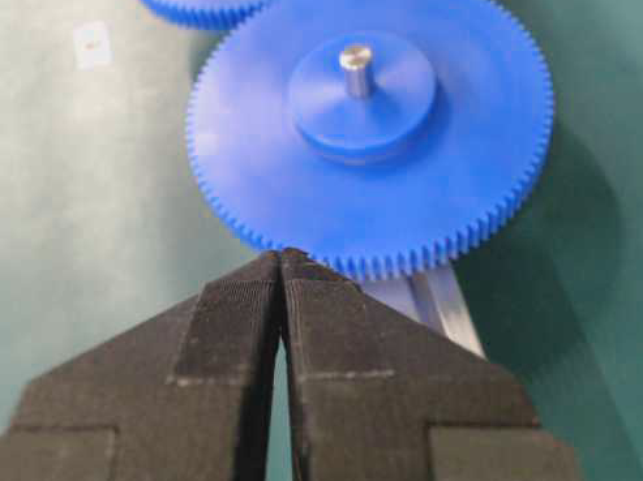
Query: How far is the spot at pixel x=162, y=339 from where the picture was taken, in millimeters? Reply in plain English.
Result: It's 107mm away.
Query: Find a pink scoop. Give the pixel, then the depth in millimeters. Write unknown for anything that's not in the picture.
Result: unknown
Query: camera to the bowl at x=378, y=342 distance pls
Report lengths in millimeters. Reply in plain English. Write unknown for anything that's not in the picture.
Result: unknown
Query: Where in the image do you see a big gear, and how far from the camera (in millimeters)? Write unknown for anything that's not in the picture.
Result: x=372, y=121, 328mm
Query: Checking: how far is the spot at pixel x=434, y=61 from my camera right now, in millimeters? Reply in plain English.
Result: I'd estimate 349mm.
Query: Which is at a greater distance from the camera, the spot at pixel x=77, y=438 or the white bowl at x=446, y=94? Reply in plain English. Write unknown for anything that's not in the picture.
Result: unknown
